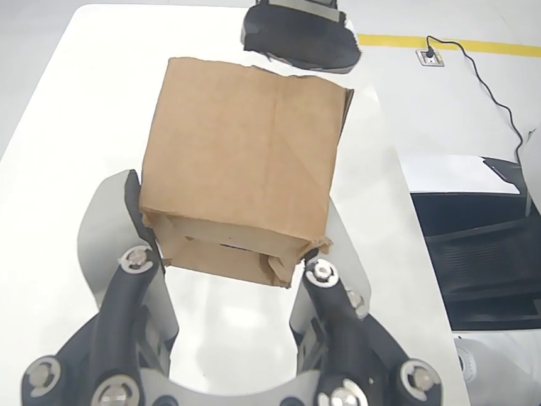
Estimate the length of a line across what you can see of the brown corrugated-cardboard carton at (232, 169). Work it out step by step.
Real span ≈ 7.0 cm
Edge pixels: (144, 153), (330, 188)
Span in pixels = √((330 − 144)² + (188 − 153)²) = 189 px
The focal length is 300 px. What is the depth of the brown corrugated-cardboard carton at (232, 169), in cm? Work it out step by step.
Distance from the camera = focal length × real span / span in pixels = 300 × 7.0 / 189 = 11.1 cm
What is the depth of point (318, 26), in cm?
17.6
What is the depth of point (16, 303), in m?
0.333
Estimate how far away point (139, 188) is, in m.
0.116
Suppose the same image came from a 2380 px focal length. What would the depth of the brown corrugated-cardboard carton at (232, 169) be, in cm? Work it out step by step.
Distance from the camera = focal length × real span / span in pixels = 2380 × 7.0 / 189 = 88.1 cm
